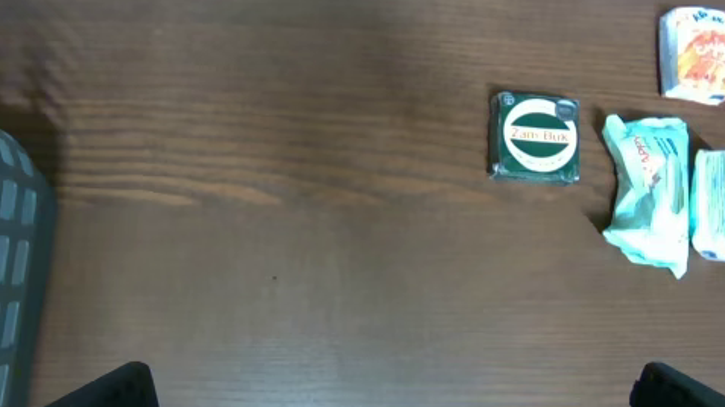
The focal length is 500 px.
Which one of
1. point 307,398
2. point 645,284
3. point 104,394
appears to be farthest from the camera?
point 645,284

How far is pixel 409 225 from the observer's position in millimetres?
368

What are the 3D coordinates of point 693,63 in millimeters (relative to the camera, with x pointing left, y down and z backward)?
(-260, -110, -373)

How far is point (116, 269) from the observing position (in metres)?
0.353

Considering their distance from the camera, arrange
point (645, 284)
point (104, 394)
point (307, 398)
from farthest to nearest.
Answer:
point (645, 284), point (307, 398), point (104, 394)

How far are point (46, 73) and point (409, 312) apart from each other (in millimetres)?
320

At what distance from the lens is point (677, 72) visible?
37.6cm

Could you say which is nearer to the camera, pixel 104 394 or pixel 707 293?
pixel 104 394

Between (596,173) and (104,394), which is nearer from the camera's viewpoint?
(104,394)

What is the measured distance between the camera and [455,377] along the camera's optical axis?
348 millimetres

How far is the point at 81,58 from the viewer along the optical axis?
1.251 ft

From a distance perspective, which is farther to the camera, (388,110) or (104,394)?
(388,110)

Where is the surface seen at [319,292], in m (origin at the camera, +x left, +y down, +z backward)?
(0.030, 0.064, -0.356)

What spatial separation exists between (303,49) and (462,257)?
20.2 cm

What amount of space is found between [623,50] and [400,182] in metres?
0.223

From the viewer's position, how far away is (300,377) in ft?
1.129

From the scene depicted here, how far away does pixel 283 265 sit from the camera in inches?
14.11

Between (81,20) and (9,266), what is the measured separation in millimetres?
198

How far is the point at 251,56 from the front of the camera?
38.8 cm

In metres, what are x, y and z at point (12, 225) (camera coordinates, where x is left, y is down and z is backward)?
(0.201, 0.013, -0.293)

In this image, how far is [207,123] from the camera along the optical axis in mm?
376

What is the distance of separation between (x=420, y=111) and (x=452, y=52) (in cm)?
5.8

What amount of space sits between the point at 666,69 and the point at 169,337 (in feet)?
1.422
